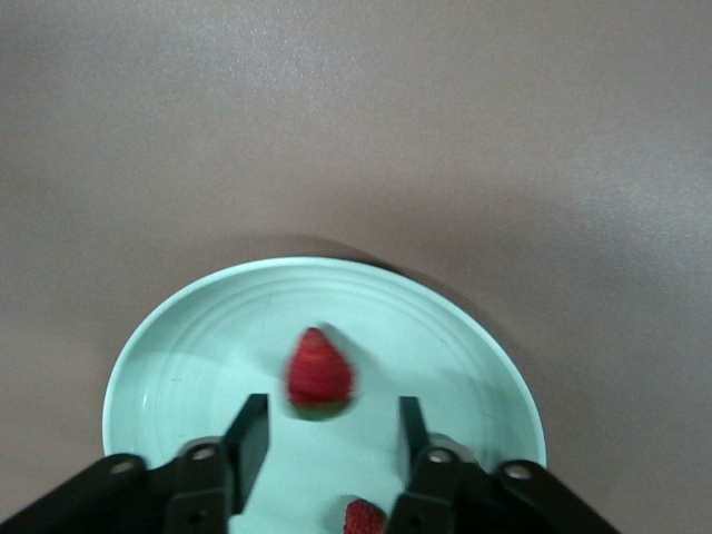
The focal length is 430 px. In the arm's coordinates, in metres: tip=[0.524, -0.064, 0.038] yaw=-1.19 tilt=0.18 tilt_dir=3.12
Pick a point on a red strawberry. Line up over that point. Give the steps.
Red strawberry: at (319, 377)
Going straight down, the gripper lands at: (339, 400)
Error right in the picture ≈ -0.007 m
Error up in the picture ≈ 0.012 m
Picture right, in the arm's axes = (cos(yaw), sin(yaw)) = (cos(-1.19), sin(-1.19)) = (0.372, -0.928)
Picture up, in the arm's axes = (-sin(yaw), cos(yaw)) = (0.928, 0.372)
Move = error right × picture right + error up × picture up = -0.007 × (0.372, -0.928) + 0.012 × (0.928, 0.372) = (0.009, 0.011) m
Target = tip + move = (0.524, -0.064) + (0.009, 0.011) = (0.533, -0.053) m
Distance to move = √(0.009² + 0.011²) = 0.014 m
Already lined up (within 0.02 m)? 0.014 < 0.02, so yes
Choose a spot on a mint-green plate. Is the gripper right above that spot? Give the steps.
Mint-green plate: at (216, 345)
Going straight down, the gripper lands at: (339, 400)
Error right in the picture ≈ -0.059 m
Error up in the picture ≈ 0.018 m
Picture right, in the arm's axes = (cos(yaw), sin(yaw)) = (cos(-1.19), sin(-1.19)) = (0.372, -0.928)
Picture up, in the arm's axes = (-sin(yaw), cos(yaw)) = (0.928, 0.372)
Move = error right × picture right + error up × picture up = -0.059 × (0.372, -0.928) + 0.018 × (0.928, 0.372) = (-0.005, 0.061) m
Target = tip + move = (0.524, -0.064) + (-0.005, 0.061) = (0.519, -0.003) m
Distance to move = √((-0.005)² + 0.061²) = 0.061 m
Lined up (within 0.02 m)? 0.061 ≥ 0.02, so no
